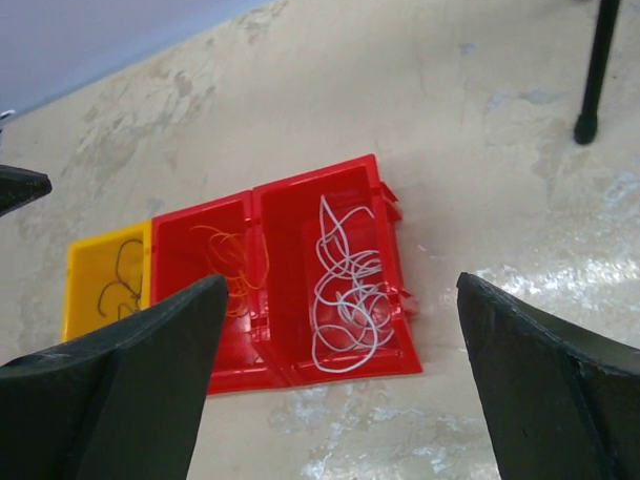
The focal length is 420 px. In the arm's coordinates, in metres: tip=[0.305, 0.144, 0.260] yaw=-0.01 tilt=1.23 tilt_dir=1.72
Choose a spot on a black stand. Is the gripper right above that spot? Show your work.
Black stand: pixel (599, 61)
Spot straight below the gripper: (452, 336)
Offset right in the picture ≈ 0.134 m
Offset up in the picture ≈ 0.185 m
Picture right, in the arm's axes = (cos(yaw), sin(yaw)) = (cos(-0.01), sin(-0.01)) = (1.000, -0.010)
Picture up, in the arm's axes = (-sin(yaw), cos(yaw)) = (0.010, 1.000)
Move = offset right × picture right + offset up × picture up = 0.134 × (1.000, -0.010) + 0.185 × (0.010, 1.000) = (0.136, 0.184) m
New position = tip + move = (0.305, 0.144) + (0.136, 0.184) = (0.441, 0.328) m
Distance to move = √(0.136² + 0.184²) = 0.229 m
Lined up (within 0.02 m)? 0.229 ≥ 0.02, so no
